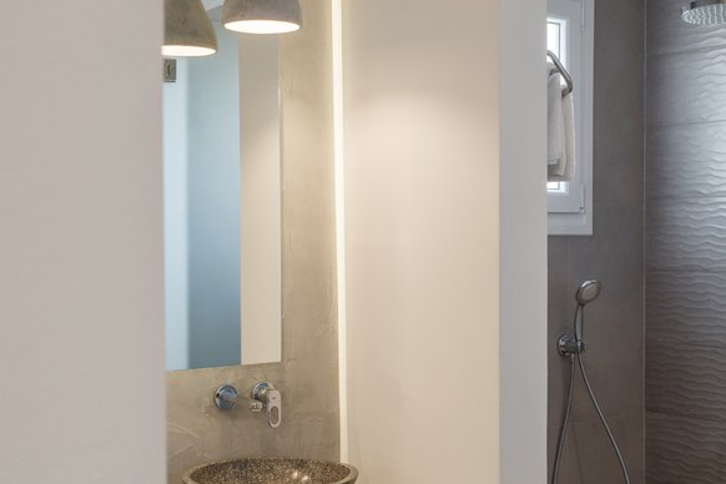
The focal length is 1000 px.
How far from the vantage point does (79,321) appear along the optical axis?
69 cm

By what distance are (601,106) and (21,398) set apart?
10.9 ft

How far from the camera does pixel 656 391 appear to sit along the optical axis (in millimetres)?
3792

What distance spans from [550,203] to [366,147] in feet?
3.59

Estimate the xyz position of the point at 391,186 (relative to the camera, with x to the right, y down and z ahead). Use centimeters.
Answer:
(7, -14, 259)

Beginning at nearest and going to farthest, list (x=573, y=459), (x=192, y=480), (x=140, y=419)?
(x=140, y=419)
(x=192, y=480)
(x=573, y=459)

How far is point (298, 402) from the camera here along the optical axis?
2723 millimetres

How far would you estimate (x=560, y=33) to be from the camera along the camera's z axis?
362 cm

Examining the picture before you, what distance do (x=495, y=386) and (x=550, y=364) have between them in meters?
1.36

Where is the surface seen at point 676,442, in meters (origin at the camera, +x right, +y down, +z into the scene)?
(1.18, 0.76, 3.70)

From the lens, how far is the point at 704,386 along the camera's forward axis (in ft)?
11.9

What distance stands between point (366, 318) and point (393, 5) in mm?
826

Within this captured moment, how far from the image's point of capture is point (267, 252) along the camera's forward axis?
8.81 feet

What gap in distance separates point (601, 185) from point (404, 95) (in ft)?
4.73

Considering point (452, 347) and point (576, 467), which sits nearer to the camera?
point (452, 347)

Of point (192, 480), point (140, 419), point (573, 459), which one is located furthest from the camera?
point (573, 459)

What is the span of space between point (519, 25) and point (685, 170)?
170 centimetres

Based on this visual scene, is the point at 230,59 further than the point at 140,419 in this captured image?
Yes

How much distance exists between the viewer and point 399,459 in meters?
2.56

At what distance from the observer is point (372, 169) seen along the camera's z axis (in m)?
2.66

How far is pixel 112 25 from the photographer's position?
2.33 ft

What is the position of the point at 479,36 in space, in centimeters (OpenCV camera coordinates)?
(27, -47, 227)

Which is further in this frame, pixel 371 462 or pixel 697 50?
pixel 697 50
